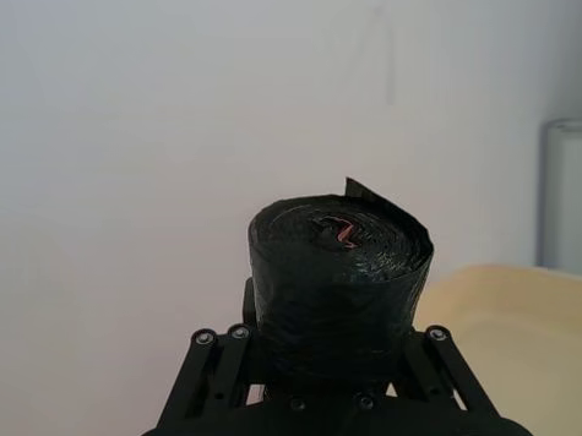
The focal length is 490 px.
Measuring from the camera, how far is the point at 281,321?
12.0cm

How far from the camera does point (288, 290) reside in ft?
0.375

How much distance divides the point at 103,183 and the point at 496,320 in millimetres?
514

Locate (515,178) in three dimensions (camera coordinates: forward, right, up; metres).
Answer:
(0.800, 0.377, 0.067)

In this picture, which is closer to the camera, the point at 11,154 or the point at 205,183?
the point at 11,154

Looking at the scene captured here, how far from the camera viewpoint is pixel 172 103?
0.417m

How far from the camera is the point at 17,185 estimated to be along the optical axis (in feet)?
1.148

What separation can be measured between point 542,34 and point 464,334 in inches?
20.83

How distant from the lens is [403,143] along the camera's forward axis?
611 millimetres

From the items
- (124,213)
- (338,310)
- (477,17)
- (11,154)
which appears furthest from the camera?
(477,17)

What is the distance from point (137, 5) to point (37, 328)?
26.0cm

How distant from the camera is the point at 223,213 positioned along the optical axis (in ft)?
1.502

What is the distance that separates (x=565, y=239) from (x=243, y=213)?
672 mm

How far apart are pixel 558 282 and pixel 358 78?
346 mm

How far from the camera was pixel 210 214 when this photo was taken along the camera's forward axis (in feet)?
1.475

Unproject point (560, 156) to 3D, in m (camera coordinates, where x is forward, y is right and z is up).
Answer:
(0.827, 0.471, 0.108)

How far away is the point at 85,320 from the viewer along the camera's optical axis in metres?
0.387

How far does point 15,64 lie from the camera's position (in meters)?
0.343

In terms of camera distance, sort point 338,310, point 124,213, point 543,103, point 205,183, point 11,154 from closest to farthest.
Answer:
point 338,310 < point 11,154 < point 124,213 < point 205,183 < point 543,103

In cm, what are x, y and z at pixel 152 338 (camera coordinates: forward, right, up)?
(42.4, -12.1, -10.6)

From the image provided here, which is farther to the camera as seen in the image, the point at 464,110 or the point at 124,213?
the point at 464,110

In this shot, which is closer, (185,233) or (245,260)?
(185,233)

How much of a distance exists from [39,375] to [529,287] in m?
0.554
